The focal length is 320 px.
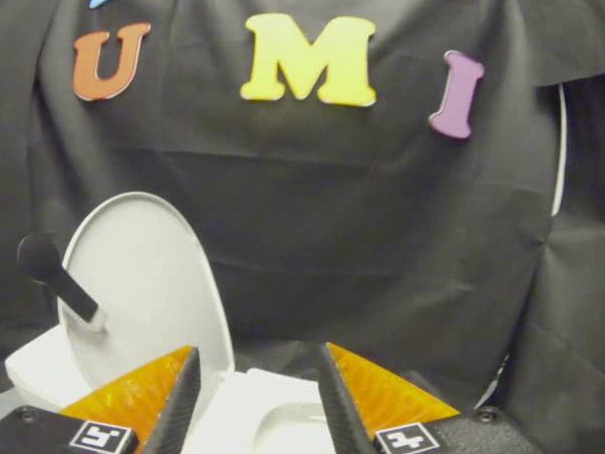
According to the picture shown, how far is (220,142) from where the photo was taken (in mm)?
987

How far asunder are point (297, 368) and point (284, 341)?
0.530 feet

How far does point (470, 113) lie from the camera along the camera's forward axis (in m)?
0.860

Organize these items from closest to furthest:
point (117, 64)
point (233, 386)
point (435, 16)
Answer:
point (233, 386), point (435, 16), point (117, 64)

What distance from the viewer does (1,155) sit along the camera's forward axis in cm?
80.2

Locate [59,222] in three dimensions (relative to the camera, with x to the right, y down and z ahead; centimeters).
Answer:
(-103.2, -1.8, 109.6)

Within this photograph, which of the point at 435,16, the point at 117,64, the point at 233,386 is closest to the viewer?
the point at 233,386

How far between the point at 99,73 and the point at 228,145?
0.658 meters

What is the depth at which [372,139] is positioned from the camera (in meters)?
0.934

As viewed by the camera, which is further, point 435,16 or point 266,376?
point 435,16

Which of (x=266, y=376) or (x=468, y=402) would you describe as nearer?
(x=266, y=376)

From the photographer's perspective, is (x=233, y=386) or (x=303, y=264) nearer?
(x=233, y=386)

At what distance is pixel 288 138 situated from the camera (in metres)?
0.962

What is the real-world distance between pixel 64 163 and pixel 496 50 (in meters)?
1.706

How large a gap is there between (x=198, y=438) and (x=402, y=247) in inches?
33.82

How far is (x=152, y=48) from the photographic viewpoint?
88.9 centimetres

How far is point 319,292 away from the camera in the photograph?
1106 millimetres

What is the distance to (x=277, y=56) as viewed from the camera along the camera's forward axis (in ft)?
2.817

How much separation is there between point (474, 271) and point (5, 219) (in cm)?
173.9

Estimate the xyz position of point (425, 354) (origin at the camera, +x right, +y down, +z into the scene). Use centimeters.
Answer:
(47.1, 53.9, 105.7)

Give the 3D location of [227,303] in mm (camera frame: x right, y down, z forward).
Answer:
(-275, 329, 1159)

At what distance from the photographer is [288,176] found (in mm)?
1000

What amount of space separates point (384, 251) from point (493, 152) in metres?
0.519
